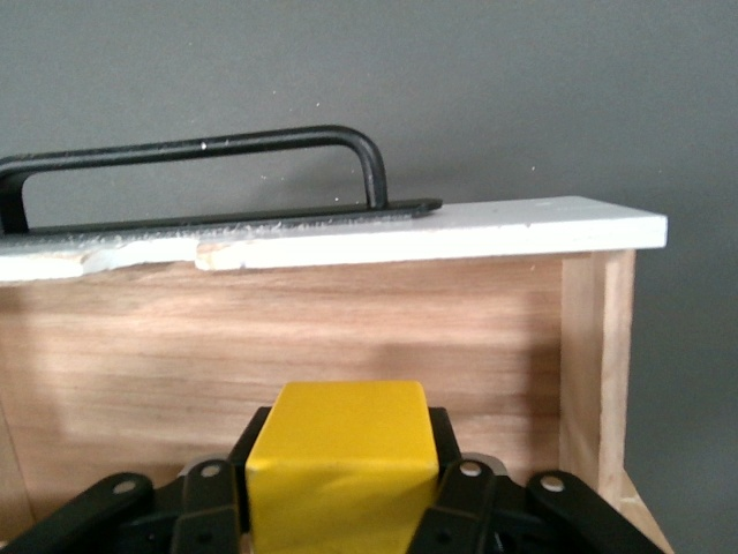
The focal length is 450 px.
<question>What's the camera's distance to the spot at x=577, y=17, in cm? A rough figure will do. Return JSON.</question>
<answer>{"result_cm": 27}</answer>
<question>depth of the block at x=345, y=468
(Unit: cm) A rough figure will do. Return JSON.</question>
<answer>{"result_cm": 10}</answer>
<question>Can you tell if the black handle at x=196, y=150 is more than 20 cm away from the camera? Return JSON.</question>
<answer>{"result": false}</answer>
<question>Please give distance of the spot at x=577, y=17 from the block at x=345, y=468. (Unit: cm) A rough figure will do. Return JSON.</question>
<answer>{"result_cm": 30}</answer>
